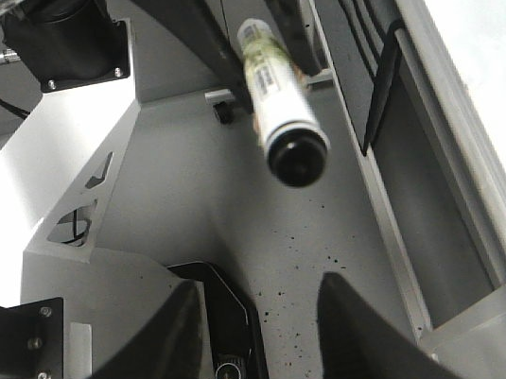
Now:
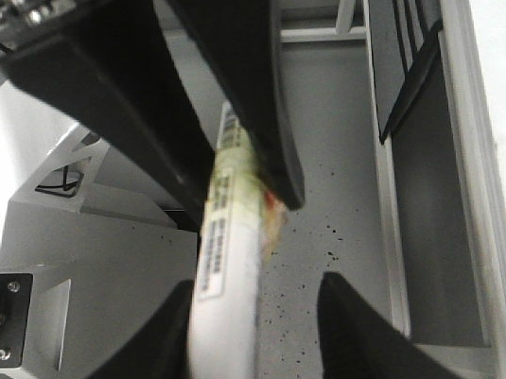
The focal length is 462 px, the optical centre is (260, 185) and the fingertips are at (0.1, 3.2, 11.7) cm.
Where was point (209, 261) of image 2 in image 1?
[263, 83]
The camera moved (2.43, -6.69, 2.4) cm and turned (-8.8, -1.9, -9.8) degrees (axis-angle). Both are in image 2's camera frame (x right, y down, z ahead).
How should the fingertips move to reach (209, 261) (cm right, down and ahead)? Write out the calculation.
In image 1: (263, 83)
Lens distortion: small
With the camera's turn undone = (263, 83) rotated by (8.8, 1.9, 9.8) degrees = (303, 9)
Shift in y = 9 - 261 = -252 px
Pixels from centre = 9 - 185 = -176 px
Depth = (focal length * move down - pixels from centre * move ahead) / shift = (462 * (-6.69) - (-176) * 2.4) / (-252) = (-3090.78 - (-422.4)) / (-252) = -2668.38 / (-252) = 10.6 cm
Right of the camera = (x - centre x) * depth / focal length = (209 - 260) * 10.6 / 462 = -1.2 cm
Down from the camera = (y - centre y) * depth / focal length = (261 - 185) * 10.6 / 462 = 1.7 cm
From the fingertips = (right, down, depth) - fingertips = (-1.2, 1.7, 10.6) - (0.1, 3.2, 11.7) = (-1.3, -1.5, -1.1) cm
Between the fingers? maybe
